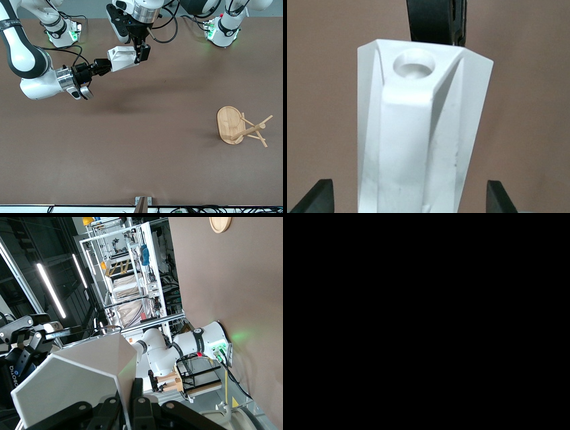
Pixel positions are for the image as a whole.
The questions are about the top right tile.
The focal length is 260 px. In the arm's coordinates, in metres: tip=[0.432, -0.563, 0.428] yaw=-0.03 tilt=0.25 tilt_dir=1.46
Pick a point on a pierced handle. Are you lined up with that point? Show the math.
Pierced handle: pixel (414, 64)
Spot straight below the gripper: (409, 195)
Offset right in the picture ≈ 0.005 m
Offset up in the picture ≈ 0.078 m
Picture right, in the arm's axes = (cos(yaw), sin(yaw)) = (cos(-0.03), sin(-0.03)) = (1.000, -0.030)
Picture up, in the arm's axes = (-sin(yaw), cos(yaw)) = (0.030, 1.000)
Move = offset right × picture right + offset up × picture up = 0.005 × (1.000, -0.030) + 0.078 × (0.030, 1.000) = (0.007, 0.078) m
New position = tip + move = (0.432, -0.563) + (0.007, 0.078) = (0.439, -0.485) m
Distance to move = √(0.007² + 0.078²) = 0.078 m
Lined up (within 0.02 m)? 0.078 ≥ 0.02, so no
